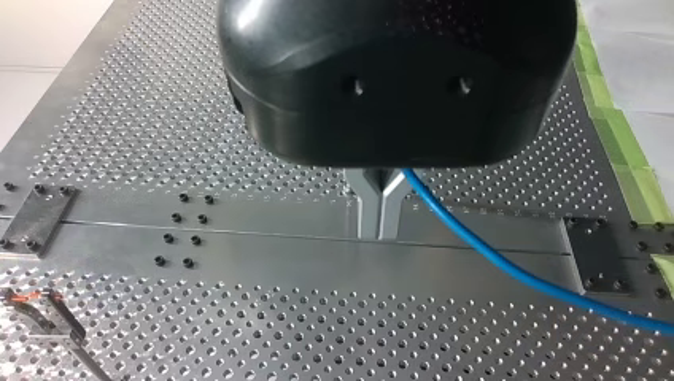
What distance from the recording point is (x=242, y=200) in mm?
577

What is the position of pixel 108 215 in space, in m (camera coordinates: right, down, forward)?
(-0.270, 0.011, 0.560)

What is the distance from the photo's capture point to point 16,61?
2.489 feet

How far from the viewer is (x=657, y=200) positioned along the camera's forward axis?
1.935 feet

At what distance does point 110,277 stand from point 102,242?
1.97 inches

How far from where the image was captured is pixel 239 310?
19.04 inches

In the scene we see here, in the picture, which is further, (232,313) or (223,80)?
(223,80)

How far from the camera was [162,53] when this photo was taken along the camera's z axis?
0.77 meters

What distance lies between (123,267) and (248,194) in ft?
0.52

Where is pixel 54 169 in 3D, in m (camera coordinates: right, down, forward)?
(-0.358, -0.045, 0.604)

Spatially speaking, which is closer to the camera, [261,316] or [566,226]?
[261,316]

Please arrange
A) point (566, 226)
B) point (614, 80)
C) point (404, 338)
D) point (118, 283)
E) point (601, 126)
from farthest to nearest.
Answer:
1. point (614, 80)
2. point (601, 126)
3. point (566, 226)
4. point (118, 283)
5. point (404, 338)

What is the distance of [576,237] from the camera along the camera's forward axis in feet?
1.79

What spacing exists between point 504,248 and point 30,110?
0.66m

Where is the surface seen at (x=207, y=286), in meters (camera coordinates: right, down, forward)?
(-0.140, 0.084, 0.501)

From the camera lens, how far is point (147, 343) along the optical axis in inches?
18.13

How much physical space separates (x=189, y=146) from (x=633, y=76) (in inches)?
26.87

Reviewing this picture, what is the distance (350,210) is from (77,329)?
312 millimetres

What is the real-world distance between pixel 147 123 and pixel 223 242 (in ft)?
0.79

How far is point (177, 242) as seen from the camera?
536 millimetres

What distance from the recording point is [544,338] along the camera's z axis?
471 mm

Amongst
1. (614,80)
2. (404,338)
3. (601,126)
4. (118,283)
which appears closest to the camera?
(404,338)

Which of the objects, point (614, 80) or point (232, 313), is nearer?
point (232, 313)
